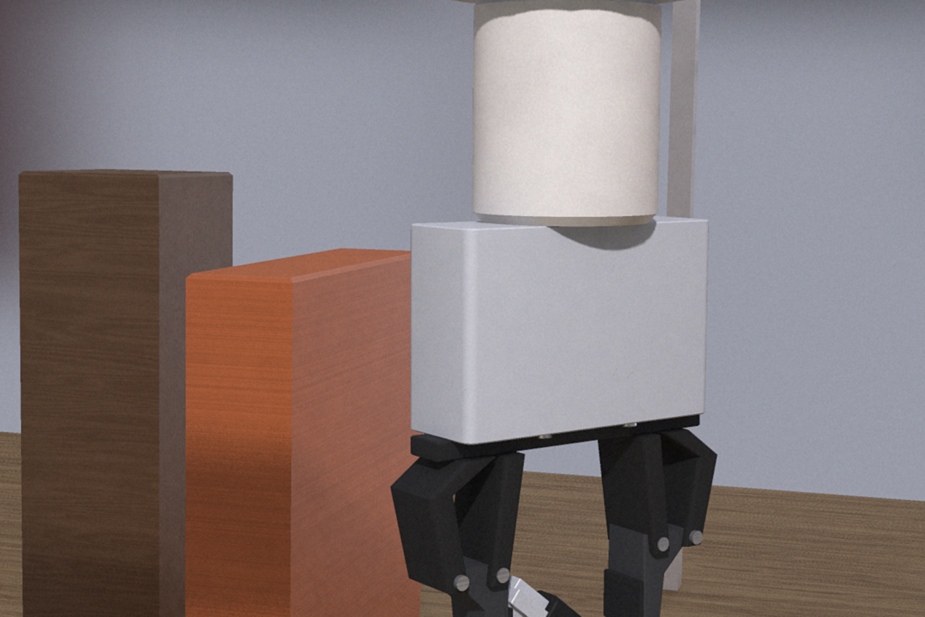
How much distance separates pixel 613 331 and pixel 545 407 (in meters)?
0.034

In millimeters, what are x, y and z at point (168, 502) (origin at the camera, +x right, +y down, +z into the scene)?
(-341, 225, 1898)

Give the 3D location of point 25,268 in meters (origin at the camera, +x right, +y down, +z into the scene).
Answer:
(-0.506, -0.046, 1.894)

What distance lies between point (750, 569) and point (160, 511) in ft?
7.035

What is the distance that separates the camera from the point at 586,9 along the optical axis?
1.547 feet

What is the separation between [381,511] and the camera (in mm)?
1623

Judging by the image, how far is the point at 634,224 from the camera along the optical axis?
1.610 ft

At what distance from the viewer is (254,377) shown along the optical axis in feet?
4.550

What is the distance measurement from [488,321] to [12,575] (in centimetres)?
330.6

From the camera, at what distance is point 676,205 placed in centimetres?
345.6

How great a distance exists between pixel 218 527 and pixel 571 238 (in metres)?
0.976

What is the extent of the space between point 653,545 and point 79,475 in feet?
4.820

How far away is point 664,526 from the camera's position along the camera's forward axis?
0.527 meters

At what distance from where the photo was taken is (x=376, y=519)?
5.287 ft

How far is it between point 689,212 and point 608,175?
3008 mm

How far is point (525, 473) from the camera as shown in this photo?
4.765 m

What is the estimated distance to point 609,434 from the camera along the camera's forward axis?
20.32 inches

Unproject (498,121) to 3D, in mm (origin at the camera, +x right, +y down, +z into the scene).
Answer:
(11, -55, 484)
